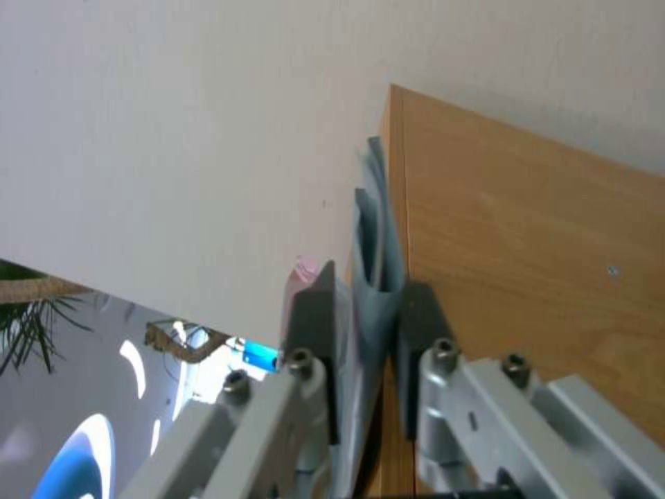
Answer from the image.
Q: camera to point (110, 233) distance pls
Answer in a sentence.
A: The distance from the camera to point (110, 233) is 21.8 inches.
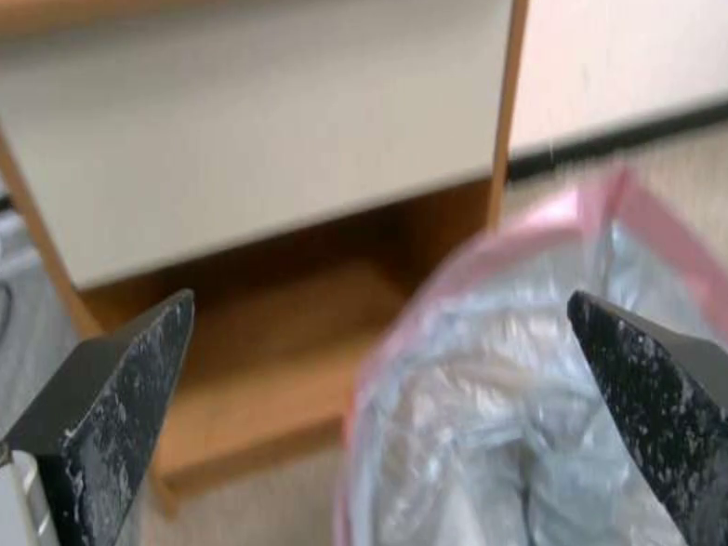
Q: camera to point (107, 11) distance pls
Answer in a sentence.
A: The distance from the camera to point (107, 11) is 10.0 inches.
